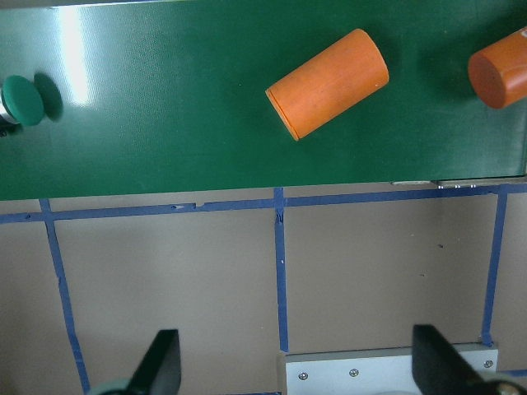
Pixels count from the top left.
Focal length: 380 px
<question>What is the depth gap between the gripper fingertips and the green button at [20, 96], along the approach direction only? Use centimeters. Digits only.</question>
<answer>13.9</answer>
